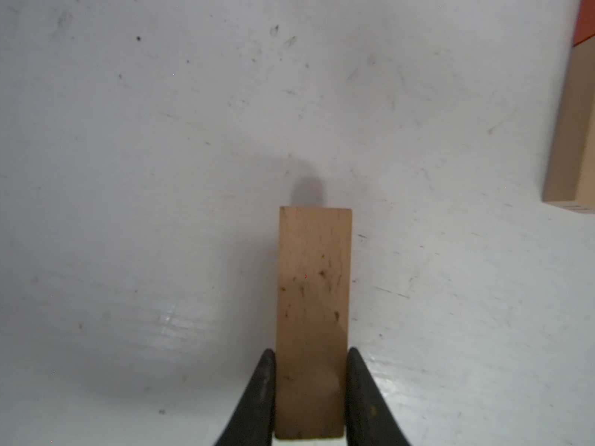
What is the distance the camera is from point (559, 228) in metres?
0.118

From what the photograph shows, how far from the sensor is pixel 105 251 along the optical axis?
10.1 cm

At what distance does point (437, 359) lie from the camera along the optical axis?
114mm

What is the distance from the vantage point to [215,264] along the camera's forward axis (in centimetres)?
10.4

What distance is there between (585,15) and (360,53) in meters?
0.115

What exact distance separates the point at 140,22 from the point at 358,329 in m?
0.149

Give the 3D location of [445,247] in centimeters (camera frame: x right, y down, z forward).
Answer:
(6.8, 1.0, 11.3)

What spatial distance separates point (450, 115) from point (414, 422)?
134 millimetres

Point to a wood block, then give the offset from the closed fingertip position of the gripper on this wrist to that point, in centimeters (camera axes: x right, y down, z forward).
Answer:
(314, 277), offset (0.1, -3.2, -1.2)

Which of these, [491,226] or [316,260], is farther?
[491,226]

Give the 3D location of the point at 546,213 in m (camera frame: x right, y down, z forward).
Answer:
(0.122, -0.004, 0.117)

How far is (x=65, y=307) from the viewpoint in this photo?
0.101 m

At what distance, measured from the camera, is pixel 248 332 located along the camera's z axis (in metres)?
0.106

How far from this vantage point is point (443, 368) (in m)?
0.115

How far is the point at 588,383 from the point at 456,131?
5.45 inches

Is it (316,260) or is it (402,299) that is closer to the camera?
(316,260)

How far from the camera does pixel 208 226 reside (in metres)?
0.103
